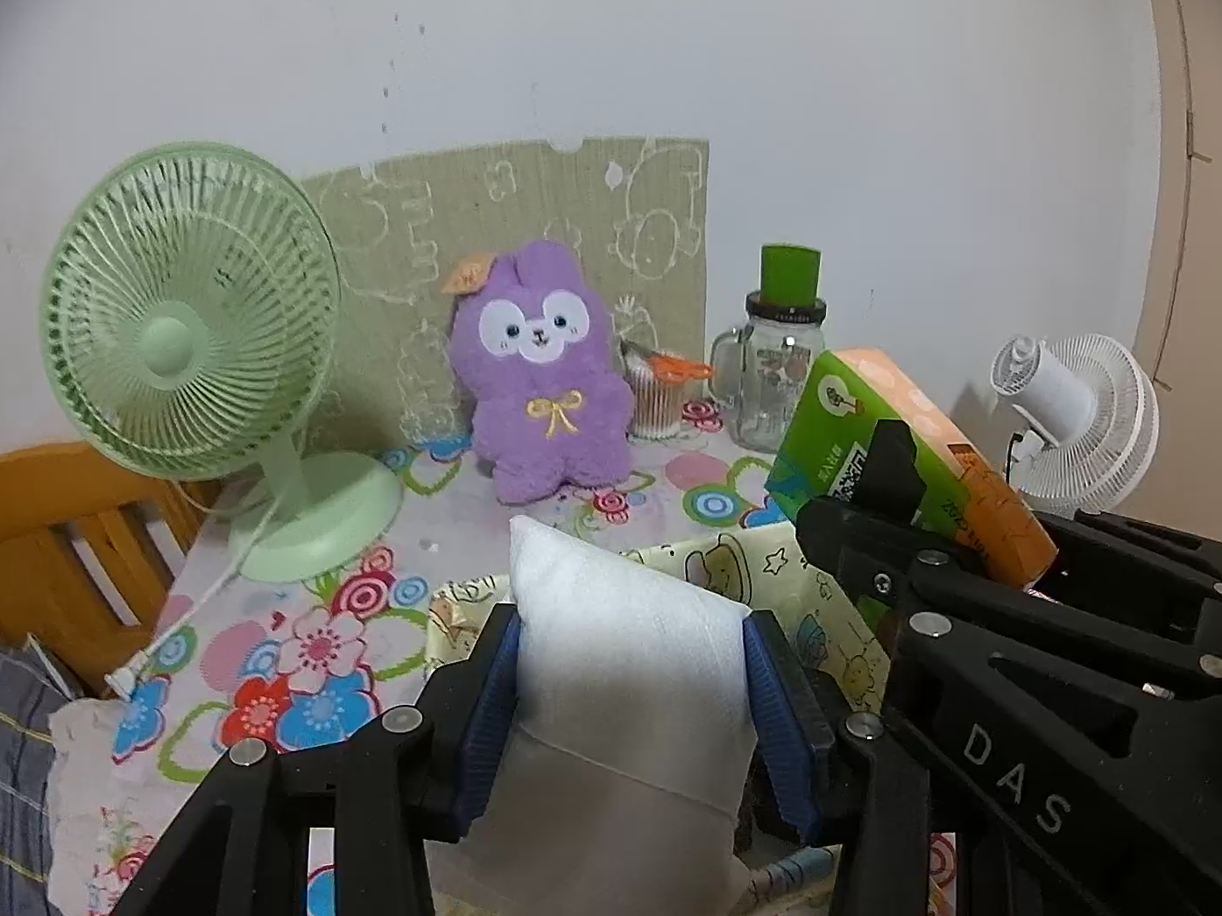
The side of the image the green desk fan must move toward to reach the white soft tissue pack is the right.
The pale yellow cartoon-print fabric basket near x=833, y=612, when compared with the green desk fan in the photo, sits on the right.
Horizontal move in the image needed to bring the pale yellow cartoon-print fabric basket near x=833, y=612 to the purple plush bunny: left.
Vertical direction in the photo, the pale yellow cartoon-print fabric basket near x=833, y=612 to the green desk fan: up.
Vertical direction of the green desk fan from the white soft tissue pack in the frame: up
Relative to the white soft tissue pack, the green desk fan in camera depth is farther.
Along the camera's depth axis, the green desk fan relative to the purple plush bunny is closer.
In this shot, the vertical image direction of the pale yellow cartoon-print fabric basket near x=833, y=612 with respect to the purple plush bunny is down.
